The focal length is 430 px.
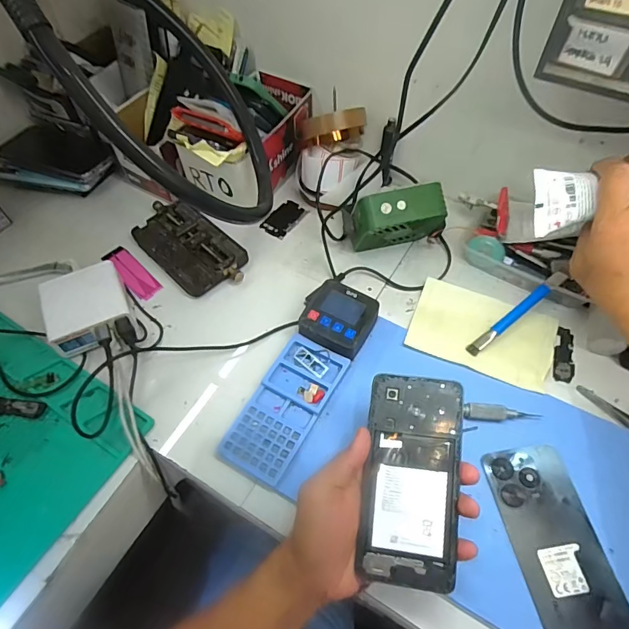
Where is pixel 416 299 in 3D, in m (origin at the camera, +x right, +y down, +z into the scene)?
(0.120, -0.016, 0.513)

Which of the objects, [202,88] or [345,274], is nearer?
[345,274]

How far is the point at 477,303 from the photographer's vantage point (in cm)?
50.5

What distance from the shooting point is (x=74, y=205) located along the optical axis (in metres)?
0.602

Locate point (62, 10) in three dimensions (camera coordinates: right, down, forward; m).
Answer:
(-0.371, -0.443, 0.659)

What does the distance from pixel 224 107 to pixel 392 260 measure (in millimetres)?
264

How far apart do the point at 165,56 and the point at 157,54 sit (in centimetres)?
1.0

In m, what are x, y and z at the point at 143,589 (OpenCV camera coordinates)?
(-0.397, 0.641, 0.935)

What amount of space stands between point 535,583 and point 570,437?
139 mm

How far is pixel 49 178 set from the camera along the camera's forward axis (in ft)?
1.982

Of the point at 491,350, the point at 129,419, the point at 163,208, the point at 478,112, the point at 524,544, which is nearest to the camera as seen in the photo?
the point at 524,544

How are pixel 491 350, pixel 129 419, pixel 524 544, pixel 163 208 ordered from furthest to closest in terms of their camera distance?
1. pixel 163 208
2. pixel 491 350
3. pixel 129 419
4. pixel 524 544

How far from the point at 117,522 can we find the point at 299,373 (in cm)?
24.4

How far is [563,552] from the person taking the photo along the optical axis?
1.149 ft

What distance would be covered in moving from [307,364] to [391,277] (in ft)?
0.537

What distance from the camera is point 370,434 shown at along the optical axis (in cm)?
35.0

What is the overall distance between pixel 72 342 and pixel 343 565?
0.365 metres

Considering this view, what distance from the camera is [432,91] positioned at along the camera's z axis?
0.531m

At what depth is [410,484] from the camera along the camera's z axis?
33.4 centimetres

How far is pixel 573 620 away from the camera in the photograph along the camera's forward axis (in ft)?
1.057

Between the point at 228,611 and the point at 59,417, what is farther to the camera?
the point at 59,417

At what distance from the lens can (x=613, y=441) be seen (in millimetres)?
404

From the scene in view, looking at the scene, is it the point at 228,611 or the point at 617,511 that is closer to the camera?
the point at 228,611
